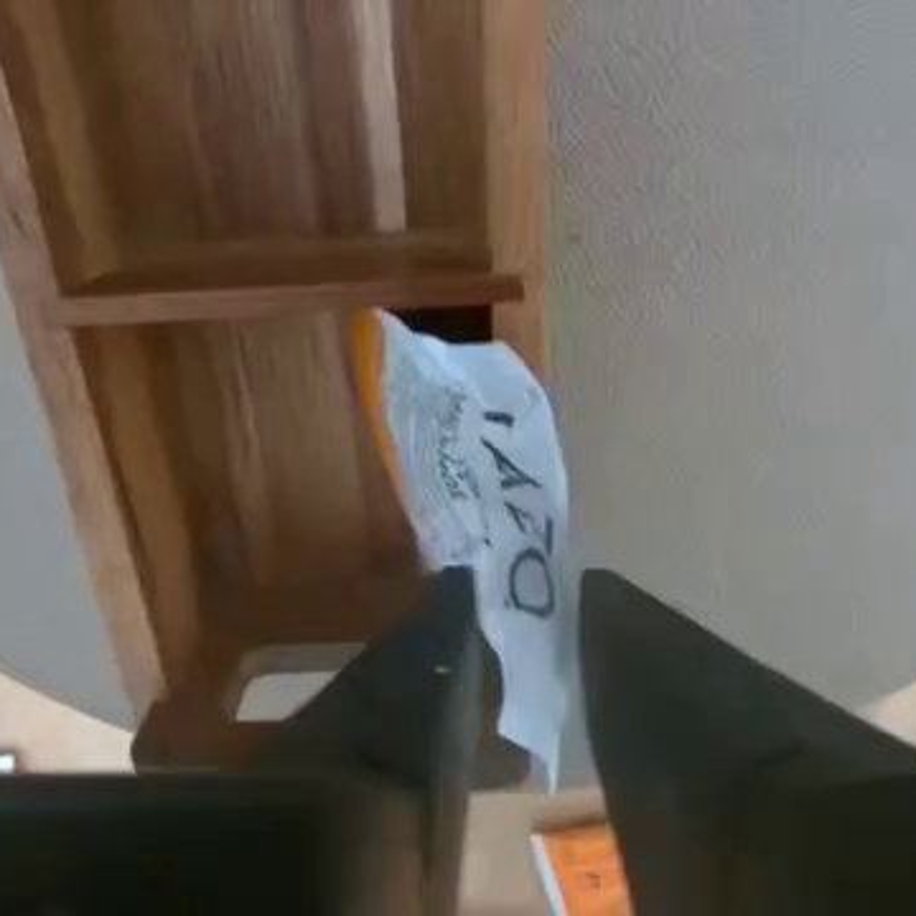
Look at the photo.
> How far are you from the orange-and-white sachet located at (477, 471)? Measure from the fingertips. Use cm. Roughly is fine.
2 centimeters
